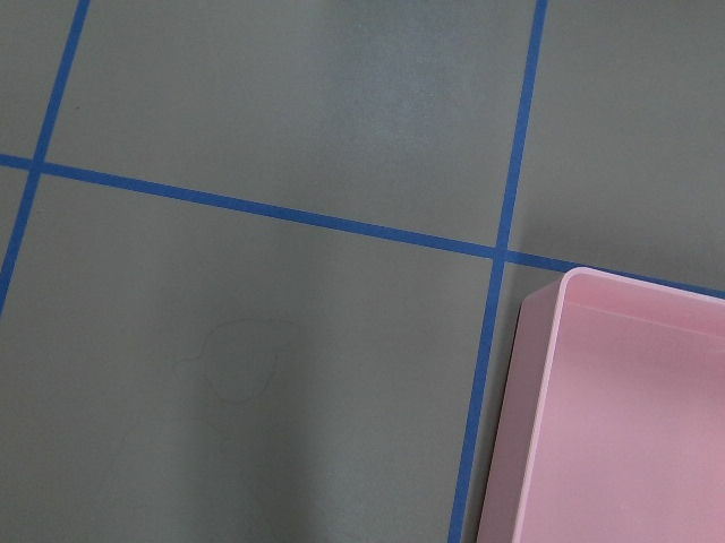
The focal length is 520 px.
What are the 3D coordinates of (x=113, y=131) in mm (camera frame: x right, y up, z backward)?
(-216, 119, -452)

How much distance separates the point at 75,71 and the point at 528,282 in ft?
1.42

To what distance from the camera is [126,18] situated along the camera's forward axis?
46.3 cm

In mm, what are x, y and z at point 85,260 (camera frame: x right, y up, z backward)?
(-234, 8, -439)

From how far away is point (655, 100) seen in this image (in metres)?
0.47

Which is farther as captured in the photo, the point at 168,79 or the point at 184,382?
the point at 168,79

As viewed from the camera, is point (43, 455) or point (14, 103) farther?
point (14, 103)

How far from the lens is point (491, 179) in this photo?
0.45 metres

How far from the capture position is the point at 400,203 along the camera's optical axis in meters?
0.45

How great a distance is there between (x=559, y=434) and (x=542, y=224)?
0.578ft

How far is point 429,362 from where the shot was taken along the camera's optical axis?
0.44m

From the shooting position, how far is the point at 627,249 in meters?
0.45

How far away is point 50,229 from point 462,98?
1.217 ft

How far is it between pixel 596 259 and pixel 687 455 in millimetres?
176

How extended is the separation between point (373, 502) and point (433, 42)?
1.305 feet

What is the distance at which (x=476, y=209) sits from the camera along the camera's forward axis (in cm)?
45.1

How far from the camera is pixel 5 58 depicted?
0.46m

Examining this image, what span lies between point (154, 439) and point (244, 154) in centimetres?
24.8

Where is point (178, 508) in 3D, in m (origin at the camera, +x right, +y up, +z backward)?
(-0.149, -0.191, -0.419)

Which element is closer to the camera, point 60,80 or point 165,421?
point 165,421

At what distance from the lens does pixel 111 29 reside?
0.46 m
